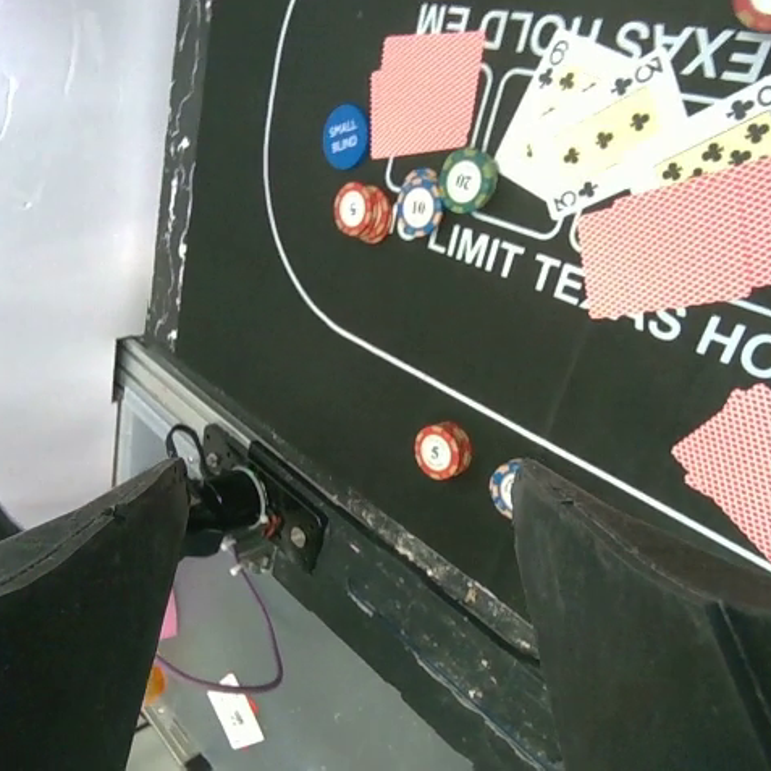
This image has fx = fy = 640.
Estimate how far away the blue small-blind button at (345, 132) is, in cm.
49.0
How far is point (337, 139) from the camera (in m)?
0.51
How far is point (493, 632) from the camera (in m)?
0.49
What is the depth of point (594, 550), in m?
0.10
